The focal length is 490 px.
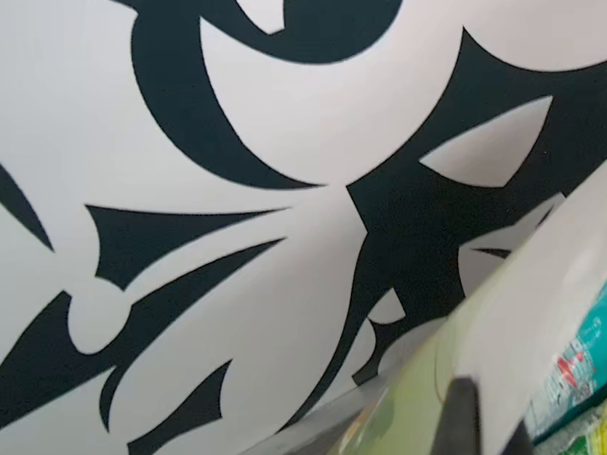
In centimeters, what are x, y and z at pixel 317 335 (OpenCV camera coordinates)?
(1.7, 8.1, 44.5)

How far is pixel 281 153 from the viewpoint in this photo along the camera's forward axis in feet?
1.13

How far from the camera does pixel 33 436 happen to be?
17.68 inches

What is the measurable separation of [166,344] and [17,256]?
0.360ft

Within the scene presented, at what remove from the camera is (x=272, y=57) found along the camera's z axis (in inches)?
12.04

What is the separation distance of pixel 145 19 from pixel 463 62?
0.19m

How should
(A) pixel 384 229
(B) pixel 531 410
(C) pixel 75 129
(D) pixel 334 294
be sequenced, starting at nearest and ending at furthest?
1. (B) pixel 531 410
2. (C) pixel 75 129
3. (A) pixel 384 229
4. (D) pixel 334 294

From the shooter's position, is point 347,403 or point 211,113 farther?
point 347,403

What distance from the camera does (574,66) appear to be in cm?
32.8

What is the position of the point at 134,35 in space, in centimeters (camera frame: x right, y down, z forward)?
(-8.5, -9.7, 29.2)

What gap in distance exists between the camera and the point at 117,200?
35.1 cm

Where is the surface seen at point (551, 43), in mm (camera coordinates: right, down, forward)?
(178, -125, 315)

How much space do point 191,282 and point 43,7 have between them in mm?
184

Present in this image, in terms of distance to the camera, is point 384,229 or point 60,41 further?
point 384,229

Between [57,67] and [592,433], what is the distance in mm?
303

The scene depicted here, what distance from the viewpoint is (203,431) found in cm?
48.1

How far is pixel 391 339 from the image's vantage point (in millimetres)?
462

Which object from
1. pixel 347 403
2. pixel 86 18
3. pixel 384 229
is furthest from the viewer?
pixel 347 403

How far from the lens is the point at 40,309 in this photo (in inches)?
15.29

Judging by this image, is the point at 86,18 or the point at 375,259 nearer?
the point at 86,18

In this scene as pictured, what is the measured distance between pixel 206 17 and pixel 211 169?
9.3cm

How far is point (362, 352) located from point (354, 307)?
0.05m

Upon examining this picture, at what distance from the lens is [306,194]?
36.6cm
